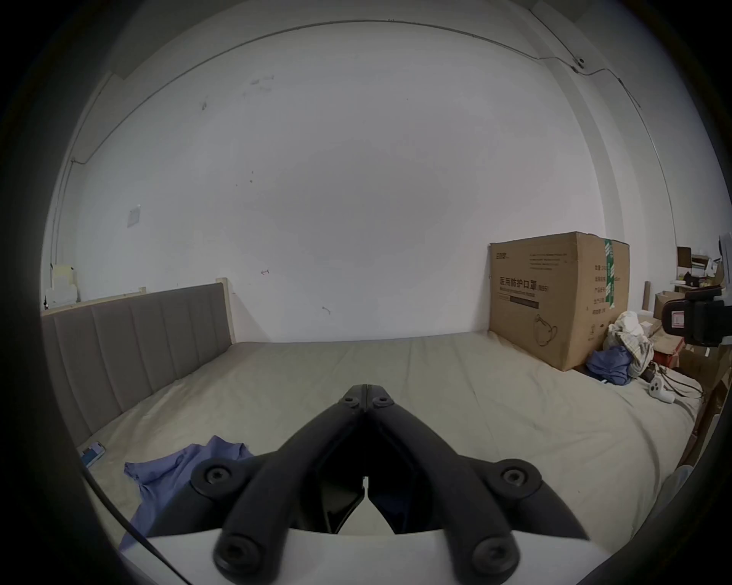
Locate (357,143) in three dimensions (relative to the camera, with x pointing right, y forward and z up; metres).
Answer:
(-0.049, 1.020, 0.836)

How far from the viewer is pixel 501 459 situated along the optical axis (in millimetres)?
288

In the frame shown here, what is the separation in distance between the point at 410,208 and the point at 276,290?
0.844 m

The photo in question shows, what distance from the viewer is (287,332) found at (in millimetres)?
1141

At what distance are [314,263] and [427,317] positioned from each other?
2.204ft

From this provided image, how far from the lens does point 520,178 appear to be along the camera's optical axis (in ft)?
3.374

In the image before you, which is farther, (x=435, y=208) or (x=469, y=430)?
(x=435, y=208)

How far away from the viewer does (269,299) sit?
1.121 m

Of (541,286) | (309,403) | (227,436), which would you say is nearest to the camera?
(227,436)

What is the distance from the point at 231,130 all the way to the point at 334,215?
1010mm

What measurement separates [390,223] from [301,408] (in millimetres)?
928

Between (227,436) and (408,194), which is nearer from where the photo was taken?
(227,436)

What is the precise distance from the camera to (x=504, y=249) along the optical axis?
0.948 meters

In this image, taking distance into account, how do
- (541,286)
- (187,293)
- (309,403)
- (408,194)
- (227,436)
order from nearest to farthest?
(227,436) → (309,403) → (541,286) → (187,293) → (408,194)

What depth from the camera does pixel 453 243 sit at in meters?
1.093

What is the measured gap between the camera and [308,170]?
103.9 cm

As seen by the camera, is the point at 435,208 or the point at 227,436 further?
the point at 435,208

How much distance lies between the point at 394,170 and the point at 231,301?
118.4 centimetres

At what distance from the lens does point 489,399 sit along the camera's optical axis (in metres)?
0.500

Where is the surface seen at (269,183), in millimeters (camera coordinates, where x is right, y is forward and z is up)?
(-547, 1044, 621)

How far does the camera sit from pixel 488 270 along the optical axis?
3.648 ft

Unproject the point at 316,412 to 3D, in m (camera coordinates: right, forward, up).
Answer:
(-0.135, 0.516, -0.322)

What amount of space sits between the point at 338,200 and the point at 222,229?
2.354 ft
